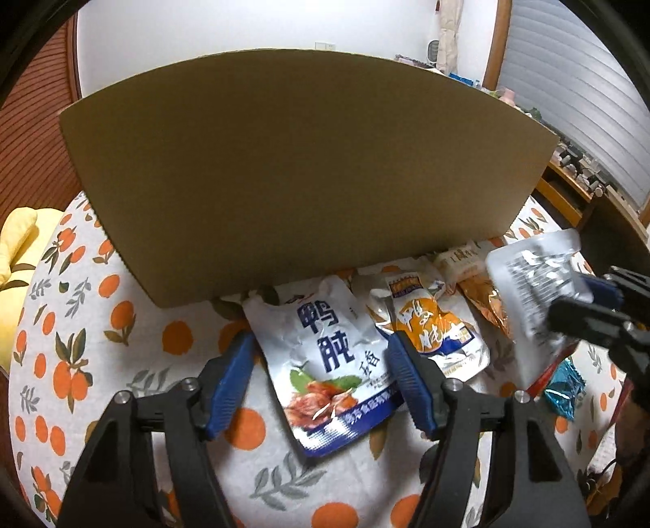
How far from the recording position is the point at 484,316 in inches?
5.30

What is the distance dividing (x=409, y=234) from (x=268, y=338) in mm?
104

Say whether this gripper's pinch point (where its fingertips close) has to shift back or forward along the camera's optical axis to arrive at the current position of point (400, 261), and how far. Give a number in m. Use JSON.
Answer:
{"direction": "forward", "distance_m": 0.038}

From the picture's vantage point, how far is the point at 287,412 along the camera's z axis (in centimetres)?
9.1

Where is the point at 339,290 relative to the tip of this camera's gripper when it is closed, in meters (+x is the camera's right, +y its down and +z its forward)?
(0.009, -0.024, 0.002)

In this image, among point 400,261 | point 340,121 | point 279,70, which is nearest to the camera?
point 279,70

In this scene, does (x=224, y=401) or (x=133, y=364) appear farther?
(x=133, y=364)

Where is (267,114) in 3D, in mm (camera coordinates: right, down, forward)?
(-18, -50, 67)

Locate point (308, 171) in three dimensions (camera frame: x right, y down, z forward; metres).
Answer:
(-0.006, -0.038, 0.091)

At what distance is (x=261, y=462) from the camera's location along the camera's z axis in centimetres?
8.4

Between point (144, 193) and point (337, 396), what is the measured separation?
0.368 feet

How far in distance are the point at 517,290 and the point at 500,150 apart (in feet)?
0.270

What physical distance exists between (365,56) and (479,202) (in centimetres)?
13.0

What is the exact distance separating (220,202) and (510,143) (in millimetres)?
162

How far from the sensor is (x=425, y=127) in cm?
8.7

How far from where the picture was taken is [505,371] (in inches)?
4.66

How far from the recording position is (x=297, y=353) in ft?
0.351

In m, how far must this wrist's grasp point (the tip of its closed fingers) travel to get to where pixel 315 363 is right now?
0.027

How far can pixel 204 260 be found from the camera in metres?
0.111

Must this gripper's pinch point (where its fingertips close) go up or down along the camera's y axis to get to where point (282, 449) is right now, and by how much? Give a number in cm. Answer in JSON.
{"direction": "down", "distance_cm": 4.6}

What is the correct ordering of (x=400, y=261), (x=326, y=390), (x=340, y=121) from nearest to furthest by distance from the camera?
1. (x=340, y=121)
2. (x=326, y=390)
3. (x=400, y=261)

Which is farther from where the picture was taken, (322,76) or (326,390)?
(326,390)

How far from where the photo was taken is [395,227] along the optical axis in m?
0.138

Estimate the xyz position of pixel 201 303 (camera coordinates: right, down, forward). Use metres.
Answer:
(-0.072, 0.020, 0.134)

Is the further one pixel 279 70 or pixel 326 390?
pixel 326 390

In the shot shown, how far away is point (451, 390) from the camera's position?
0.068m

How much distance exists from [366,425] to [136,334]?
0.134 metres
